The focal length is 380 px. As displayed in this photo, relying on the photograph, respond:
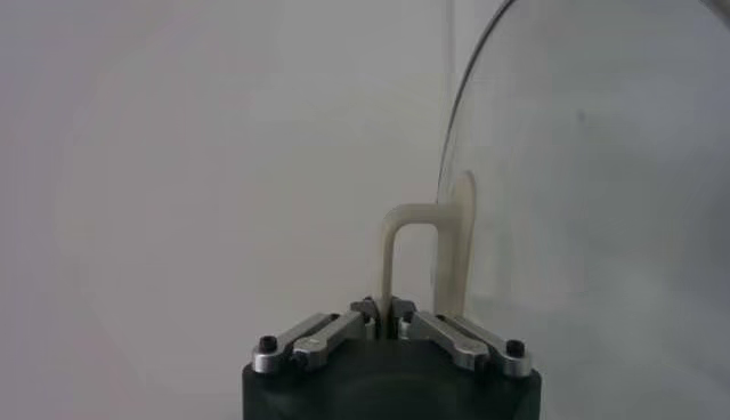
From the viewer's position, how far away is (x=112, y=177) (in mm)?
487

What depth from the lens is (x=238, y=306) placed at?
0.55 meters

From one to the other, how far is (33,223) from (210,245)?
233 millimetres

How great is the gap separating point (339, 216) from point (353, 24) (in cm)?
24.5

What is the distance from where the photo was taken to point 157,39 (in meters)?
0.45

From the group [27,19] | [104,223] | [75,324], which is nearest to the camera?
[27,19]

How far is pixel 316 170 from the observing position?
1.655ft

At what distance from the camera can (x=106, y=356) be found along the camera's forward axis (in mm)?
563

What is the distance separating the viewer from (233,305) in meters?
0.55

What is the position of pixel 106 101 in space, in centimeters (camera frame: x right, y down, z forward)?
(-32.0, -13.6, 45.7)

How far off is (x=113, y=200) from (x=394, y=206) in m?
0.38

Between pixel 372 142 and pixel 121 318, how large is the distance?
0.45 metres

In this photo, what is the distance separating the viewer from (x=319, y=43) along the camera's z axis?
45.9 cm

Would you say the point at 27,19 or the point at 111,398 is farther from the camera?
the point at 111,398

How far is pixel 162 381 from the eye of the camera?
0.58m

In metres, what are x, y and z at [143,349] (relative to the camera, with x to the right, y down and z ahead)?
(-0.339, 0.209, 0.564)

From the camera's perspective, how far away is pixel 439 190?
20.29 inches

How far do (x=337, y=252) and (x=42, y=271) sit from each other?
1.352 feet

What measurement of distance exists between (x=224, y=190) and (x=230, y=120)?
0.09m

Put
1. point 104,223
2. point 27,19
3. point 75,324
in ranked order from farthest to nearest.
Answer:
point 75,324 > point 104,223 > point 27,19

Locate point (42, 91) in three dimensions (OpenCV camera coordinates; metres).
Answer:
(-0.391, -0.144, 0.449)

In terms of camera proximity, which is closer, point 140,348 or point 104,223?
point 104,223

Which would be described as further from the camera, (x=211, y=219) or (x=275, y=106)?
(x=211, y=219)
